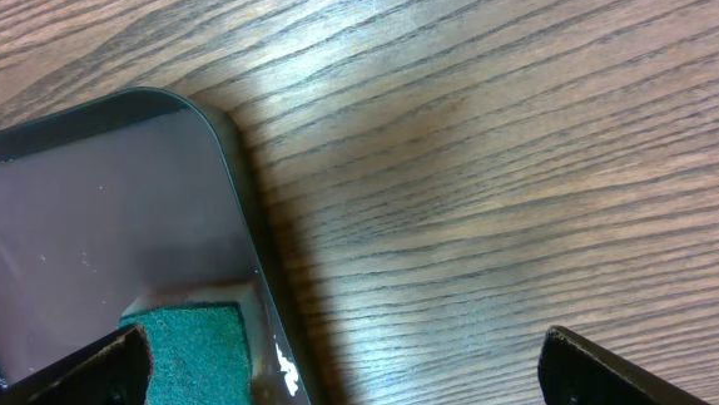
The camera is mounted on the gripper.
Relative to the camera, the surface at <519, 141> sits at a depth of 0.173 m.
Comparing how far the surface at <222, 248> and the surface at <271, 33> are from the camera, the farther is the surface at <222, 248>.
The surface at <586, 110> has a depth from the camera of 0.169 m.
